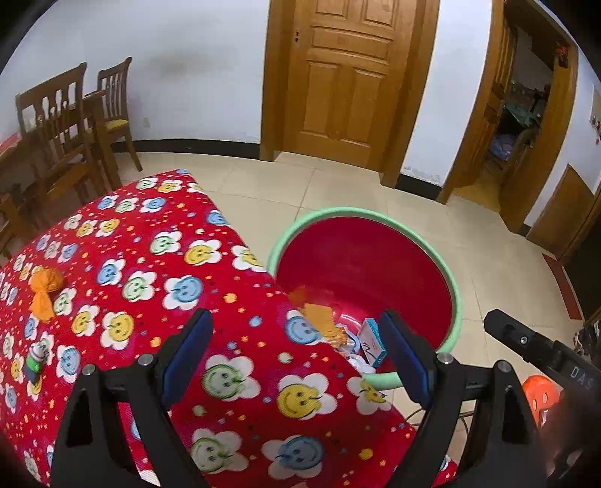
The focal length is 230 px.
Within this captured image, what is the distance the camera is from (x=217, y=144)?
61.41 inches

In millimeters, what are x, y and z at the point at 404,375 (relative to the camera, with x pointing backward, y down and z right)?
(-77, 52, 44)

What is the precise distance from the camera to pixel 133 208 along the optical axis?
10.16 inches

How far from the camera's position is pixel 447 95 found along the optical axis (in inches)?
37.05

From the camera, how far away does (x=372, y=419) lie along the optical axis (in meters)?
0.121

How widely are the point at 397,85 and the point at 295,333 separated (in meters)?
1.665

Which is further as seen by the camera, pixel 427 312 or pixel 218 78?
pixel 218 78

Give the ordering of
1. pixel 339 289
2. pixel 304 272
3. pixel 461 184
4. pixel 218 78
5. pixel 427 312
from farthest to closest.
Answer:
pixel 461 184
pixel 218 78
pixel 339 289
pixel 304 272
pixel 427 312

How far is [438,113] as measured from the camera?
41.25 inches

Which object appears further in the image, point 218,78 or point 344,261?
point 218,78

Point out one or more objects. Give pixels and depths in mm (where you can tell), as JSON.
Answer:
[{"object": "orange stool", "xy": [541, 390]}, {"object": "orange crumpled wrapper", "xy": [45, 289]}, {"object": "wooden door", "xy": [346, 75], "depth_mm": 1208}, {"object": "red smiley tablecloth", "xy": [158, 263], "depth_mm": 201}]

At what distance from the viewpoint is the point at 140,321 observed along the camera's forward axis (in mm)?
156

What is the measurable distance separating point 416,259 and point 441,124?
132.3 cm

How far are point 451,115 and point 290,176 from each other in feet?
3.777

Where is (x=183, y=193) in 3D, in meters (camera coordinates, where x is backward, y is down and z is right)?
(-0.289, -0.077, -0.161)

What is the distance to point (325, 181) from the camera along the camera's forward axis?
144.8 cm

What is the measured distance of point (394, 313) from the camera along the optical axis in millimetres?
103

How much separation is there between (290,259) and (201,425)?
0.226 metres
